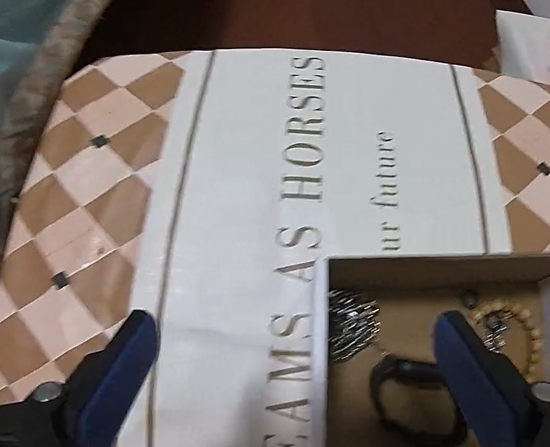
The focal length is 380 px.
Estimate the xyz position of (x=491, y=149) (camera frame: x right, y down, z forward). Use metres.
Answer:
(0.181, -0.061, 0.274)

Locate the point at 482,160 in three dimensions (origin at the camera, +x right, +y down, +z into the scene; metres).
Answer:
(0.169, -0.050, 0.270)

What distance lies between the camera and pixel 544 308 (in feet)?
0.714

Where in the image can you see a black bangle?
[404, 404]

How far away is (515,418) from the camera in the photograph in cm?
6.1

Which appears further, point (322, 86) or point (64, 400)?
point (322, 86)

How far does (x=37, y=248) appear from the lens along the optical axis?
257 millimetres

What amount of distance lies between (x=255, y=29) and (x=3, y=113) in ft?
2.649

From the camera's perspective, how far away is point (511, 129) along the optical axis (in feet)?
0.923

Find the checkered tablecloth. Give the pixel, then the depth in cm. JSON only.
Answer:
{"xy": [94, 184], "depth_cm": 27.5}

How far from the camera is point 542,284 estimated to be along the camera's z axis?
22.1 centimetres

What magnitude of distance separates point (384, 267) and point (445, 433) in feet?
0.412

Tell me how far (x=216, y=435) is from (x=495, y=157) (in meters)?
0.297

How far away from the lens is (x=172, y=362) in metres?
0.226

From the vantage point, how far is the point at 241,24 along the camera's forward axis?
0.957m

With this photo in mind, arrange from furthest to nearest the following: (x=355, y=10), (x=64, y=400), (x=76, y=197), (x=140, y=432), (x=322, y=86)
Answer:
(x=355, y=10)
(x=322, y=86)
(x=76, y=197)
(x=140, y=432)
(x=64, y=400)

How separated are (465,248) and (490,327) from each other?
60 mm

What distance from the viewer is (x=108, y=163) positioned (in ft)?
0.924

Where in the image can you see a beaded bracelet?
(533, 336)
